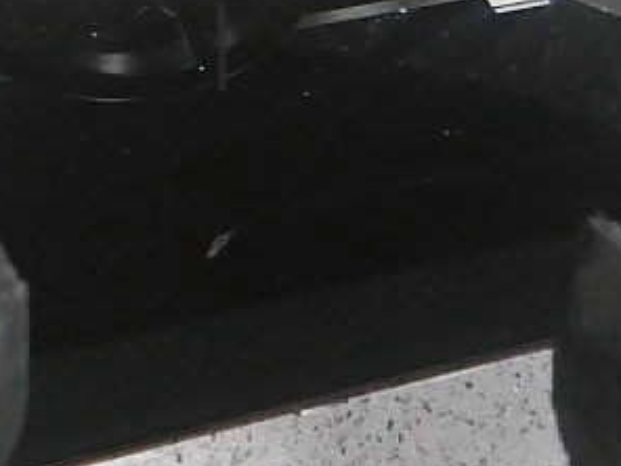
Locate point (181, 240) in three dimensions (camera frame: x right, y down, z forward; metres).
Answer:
(-0.034, 0.002, 0.276)

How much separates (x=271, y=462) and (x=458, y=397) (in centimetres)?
4.9

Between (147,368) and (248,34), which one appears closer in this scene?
(147,368)

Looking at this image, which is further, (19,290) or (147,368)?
(147,368)

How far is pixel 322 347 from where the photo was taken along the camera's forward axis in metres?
0.264

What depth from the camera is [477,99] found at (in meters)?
0.301

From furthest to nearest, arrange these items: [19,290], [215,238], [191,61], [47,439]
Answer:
1. [191,61]
2. [215,238]
3. [47,439]
4. [19,290]

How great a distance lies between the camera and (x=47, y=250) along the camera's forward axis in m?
0.272

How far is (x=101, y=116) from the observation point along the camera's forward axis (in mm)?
292

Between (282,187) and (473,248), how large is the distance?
54mm

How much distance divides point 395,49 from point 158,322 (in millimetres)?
110

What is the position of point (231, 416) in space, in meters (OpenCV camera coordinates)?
(-0.019, 0.043, 0.255)

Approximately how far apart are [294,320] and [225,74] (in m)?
0.080

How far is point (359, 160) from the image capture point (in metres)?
0.290

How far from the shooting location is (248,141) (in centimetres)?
29.1

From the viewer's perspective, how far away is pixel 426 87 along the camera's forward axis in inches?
11.91

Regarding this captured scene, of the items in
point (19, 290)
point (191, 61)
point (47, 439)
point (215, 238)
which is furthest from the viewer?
point (191, 61)

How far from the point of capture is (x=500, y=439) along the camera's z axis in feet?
0.848

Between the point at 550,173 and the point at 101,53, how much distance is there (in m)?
0.136

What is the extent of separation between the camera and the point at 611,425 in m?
0.102

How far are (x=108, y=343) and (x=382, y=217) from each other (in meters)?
0.079

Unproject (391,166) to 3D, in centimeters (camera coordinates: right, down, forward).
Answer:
(2.3, -1.9, 28.9)

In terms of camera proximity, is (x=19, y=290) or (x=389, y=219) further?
(x=389, y=219)
